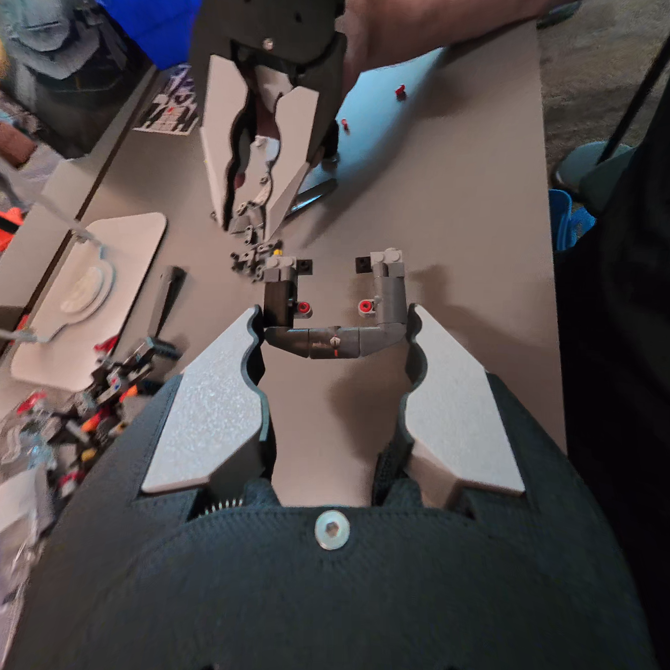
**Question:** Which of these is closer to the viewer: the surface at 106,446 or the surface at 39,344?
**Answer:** surface at 106,446

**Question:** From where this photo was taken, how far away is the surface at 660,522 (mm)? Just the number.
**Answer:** 185

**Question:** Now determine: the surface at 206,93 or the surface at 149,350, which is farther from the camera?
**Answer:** surface at 149,350

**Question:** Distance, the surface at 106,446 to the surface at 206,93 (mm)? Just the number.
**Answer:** 251

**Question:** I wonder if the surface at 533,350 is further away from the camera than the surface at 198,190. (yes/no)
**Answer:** no

